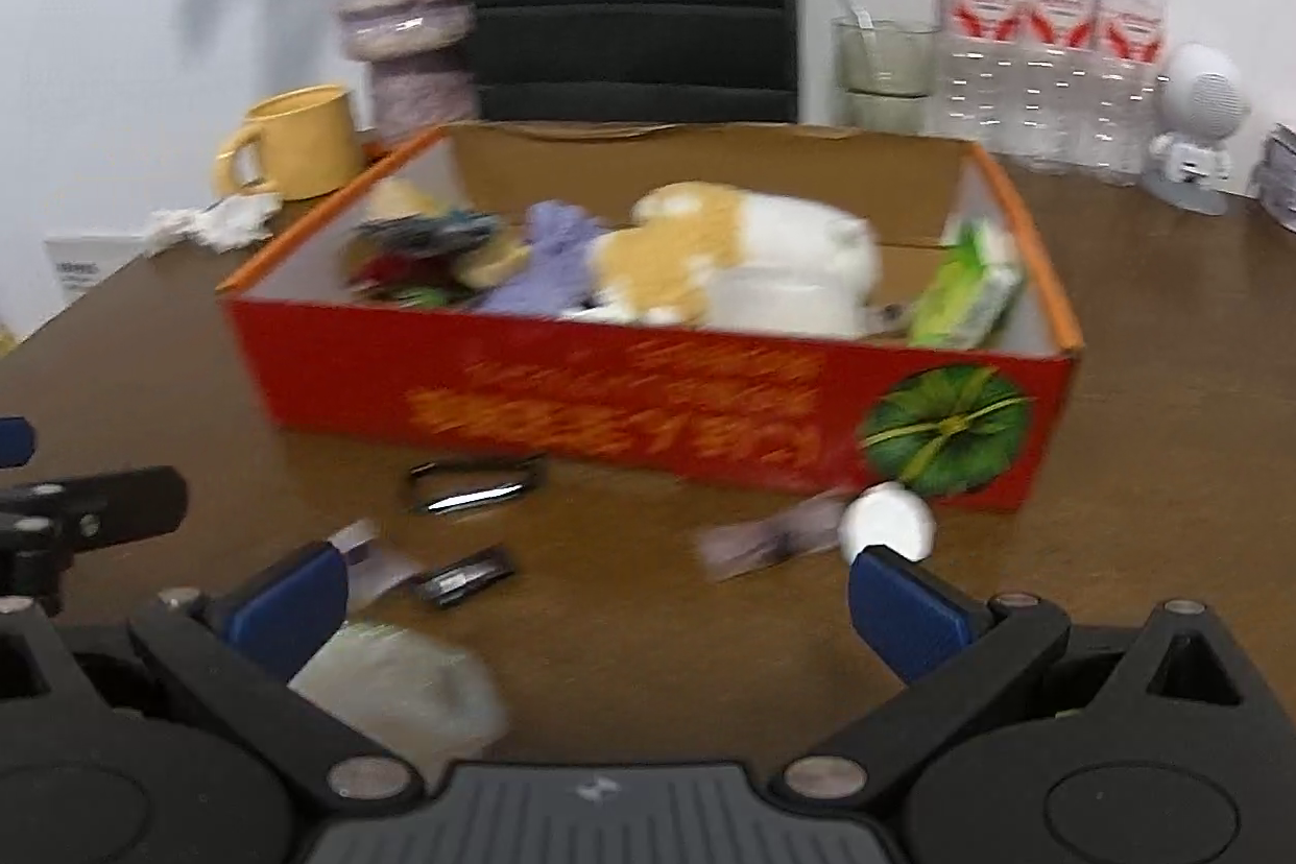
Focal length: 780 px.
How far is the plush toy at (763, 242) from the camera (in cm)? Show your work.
Physical size ≈ 13.0 cm
Edge pixels: (589, 266), (868, 228)
Size in pixels = √((868 − 589)² + (266 − 228)²) = 282 px
Distance from the camera = focal length × physical size ÷ size in pixels = 780 × 13.0 ÷ 282 = 36.0 cm
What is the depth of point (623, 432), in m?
0.28
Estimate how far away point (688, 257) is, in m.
0.34
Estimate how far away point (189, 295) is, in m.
0.47
